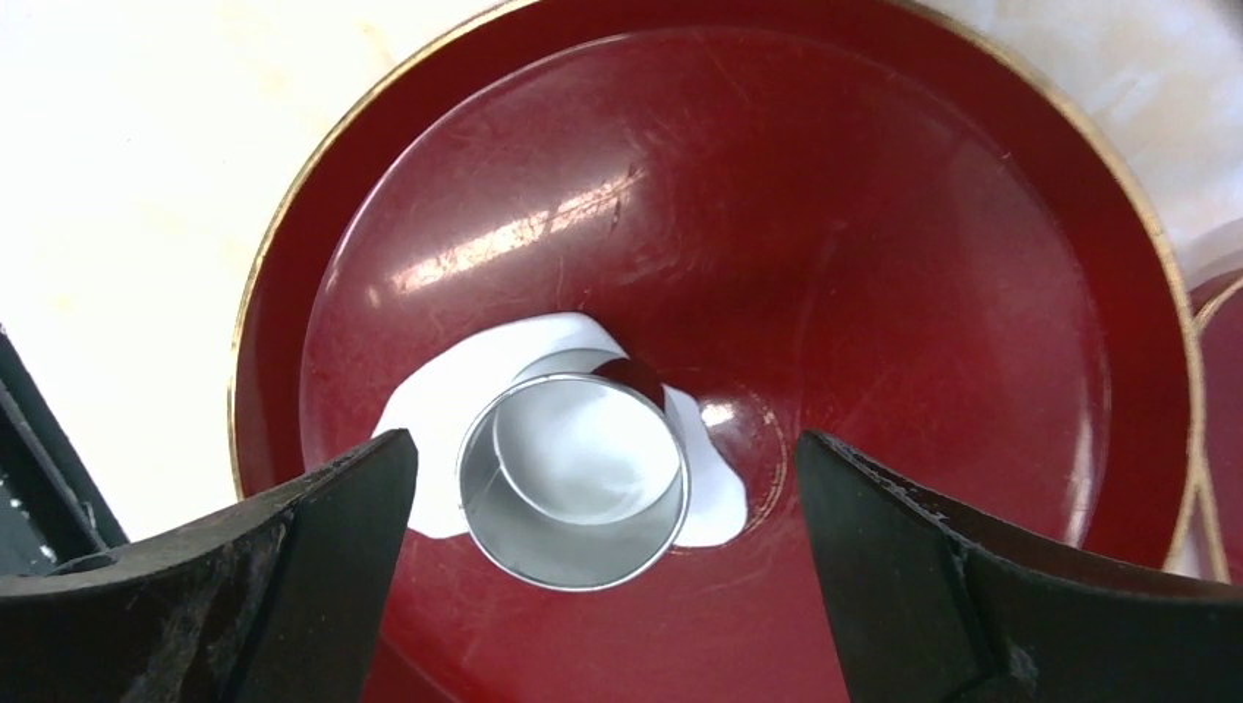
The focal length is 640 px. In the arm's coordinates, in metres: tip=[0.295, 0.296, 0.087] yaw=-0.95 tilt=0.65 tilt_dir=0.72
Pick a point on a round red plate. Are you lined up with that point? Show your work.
Round red plate: at (770, 179)
Where the gripper would land if lowered straight down: (616, 393)
Error right in the image ≈ 0.045 m
Error up in the image ≈ 0.063 m
Image right, in the arm's axes = (cos(yaw), sin(yaw)) = (cos(-0.95), sin(-0.95)) = (0.582, -0.813)
Image up, in the arm's axes = (-sin(yaw), cos(yaw)) = (0.813, 0.582)
Move = error right * image right + error up * image up = 0.045 * (0.582, -0.813) + 0.063 * (0.813, 0.582) = (0.077, 0.000) m
New position = tip + move = (0.295, 0.296) + (0.077, 0.000) = (0.372, 0.296) m
Length of the move = sqrt(0.077^2 + 0.000^2) = 0.077 m
Lined up (within 0.02 m)? 0.077 >= 0.02, so no
